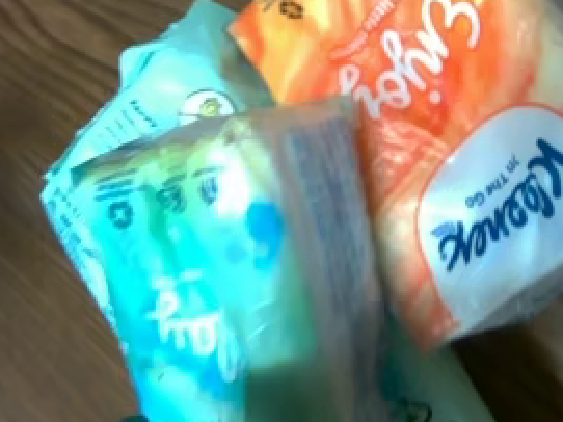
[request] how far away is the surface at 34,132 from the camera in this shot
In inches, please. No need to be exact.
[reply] 9 inches
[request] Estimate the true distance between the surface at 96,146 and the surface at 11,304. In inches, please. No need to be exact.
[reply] 5 inches
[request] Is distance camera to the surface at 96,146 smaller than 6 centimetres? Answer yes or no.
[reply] No
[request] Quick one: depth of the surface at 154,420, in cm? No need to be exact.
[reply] 13 centimetres
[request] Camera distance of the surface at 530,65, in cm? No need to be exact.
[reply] 10 centimetres
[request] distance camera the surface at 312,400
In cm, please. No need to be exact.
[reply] 10 centimetres
